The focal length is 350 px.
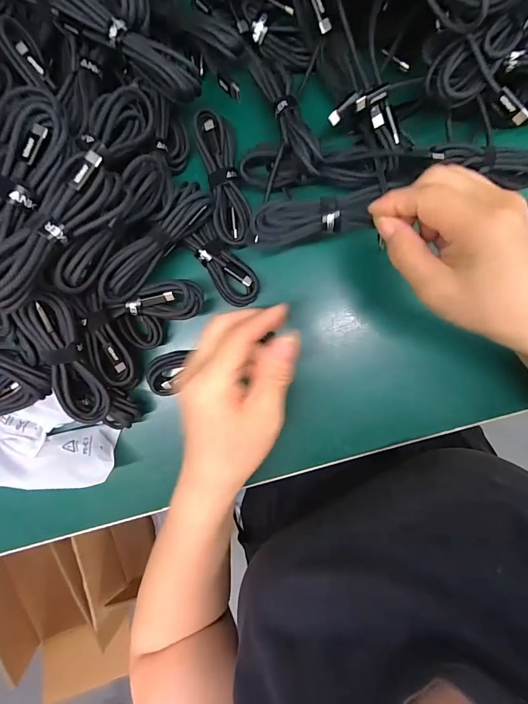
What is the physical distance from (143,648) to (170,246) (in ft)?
1.05

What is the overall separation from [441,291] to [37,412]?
13.05 inches

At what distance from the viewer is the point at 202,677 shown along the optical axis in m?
0.24

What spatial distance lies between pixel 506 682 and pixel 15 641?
1.02m

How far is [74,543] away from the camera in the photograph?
27.32 inches

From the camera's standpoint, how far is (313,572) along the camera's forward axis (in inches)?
9.28

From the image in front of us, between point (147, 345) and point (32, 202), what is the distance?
5.11 inches

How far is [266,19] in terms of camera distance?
0.903ft

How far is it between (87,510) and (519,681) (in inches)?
12.95

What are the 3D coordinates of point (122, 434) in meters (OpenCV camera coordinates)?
(-0.134, 0.078, 0.327)

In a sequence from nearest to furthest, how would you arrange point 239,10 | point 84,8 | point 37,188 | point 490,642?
point 490,642 < point 37,188 < point 84,8 < point 239,10

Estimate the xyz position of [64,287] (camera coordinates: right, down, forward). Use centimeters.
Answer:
(-12.7, -4.1, 22.0)

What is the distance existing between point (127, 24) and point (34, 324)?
0.716 ft

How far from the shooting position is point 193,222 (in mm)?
275

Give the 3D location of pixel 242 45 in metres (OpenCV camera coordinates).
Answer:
(-0.017, -0.235, 0.264)

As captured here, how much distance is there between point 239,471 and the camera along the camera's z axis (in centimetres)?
21.2

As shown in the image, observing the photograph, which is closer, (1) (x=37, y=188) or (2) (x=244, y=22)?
(1) (x=37, y=188)

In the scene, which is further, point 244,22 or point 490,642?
point 244,22

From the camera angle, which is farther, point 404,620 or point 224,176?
point 224,176

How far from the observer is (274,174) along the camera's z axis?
0.908 ft

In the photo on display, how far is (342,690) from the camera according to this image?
0.18m

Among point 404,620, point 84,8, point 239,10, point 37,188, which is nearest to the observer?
point 404,620

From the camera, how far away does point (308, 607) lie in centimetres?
22.0
